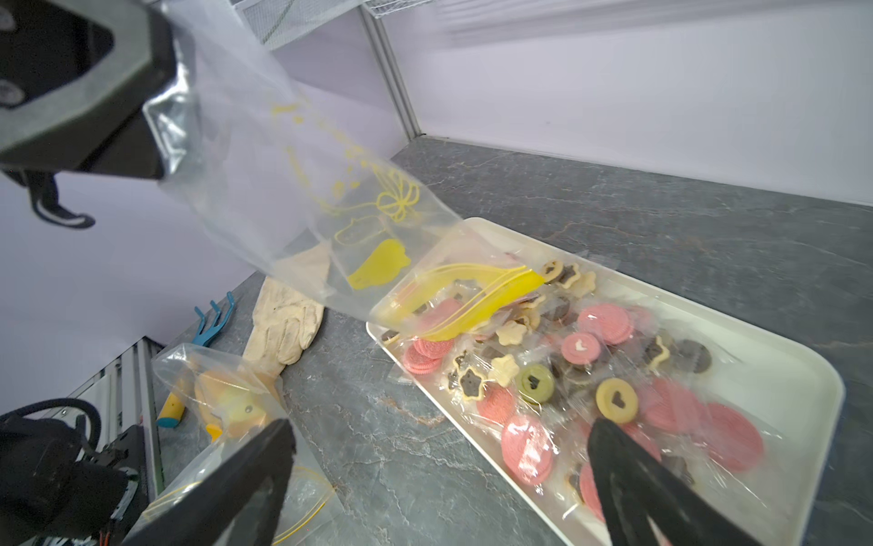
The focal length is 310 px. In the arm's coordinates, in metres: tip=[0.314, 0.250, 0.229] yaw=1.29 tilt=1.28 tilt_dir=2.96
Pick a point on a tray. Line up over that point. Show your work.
Tray: at (789, 391)
Spot straight below the gripper: (528, 540)
Error right in the picture ≈ 0.218 m
Error up in the picture ≈ 0.077 m
Picture right, in the arm's axes = (cos(yaw), sin(yaw)) = (cos(1.29), sin(1.29)) = (0.277, 0.961)
Picture up, in the arm's axes = (-sin(yaw), cos(yaw)) = (-0.961, 0.277)
Move = error right × picture right + error up × picture up = 0.218 × (0.277, 0.961) + 0.077 × (-0.961, 0.277) = (-0.014, 0.231) m
Goal = tip + move = (0.314, 0.250) + (-0.014, 0.231) = (0.300, 0.481) m
Distance to move = √((-0.014)² + 0.231²) = 0.231 m
Lined up before the move (within 0.02 m)? 0.231 ≥ 0.02, so no
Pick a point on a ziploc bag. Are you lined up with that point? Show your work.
Ziploc bag: at (210, 378)
Spot straight below the gripper: (528, 540)
Error right in the picture ≈ -0.301 m
Error up in the picture ≈ 0.120 m
Picture right, in the arm's axes = (cos(yaw), sin(yaw)) = (cos(1.29), sin(1.29)) = (0.277, 0.961)
Picture up, in the arm's axes = (-sin(yaw), cos(yaw)) = (-0.961, 0.277)
Move = error right × picture right + error up × picture up = -0.301 × (0.277, 0.961) + 0.120 × (-0.961, 0.277) = (-0.199, -0.256) m
Goal = tip + move = (0.314, 0.250) + (-0.199, -0.256) = (0.115, -0.006) m
Distance to move = √((-0.199)² + (-0.256)²) = 0.324 m
Lined up (within 0.02 m)? 0.324 ≥ 0.02, so no
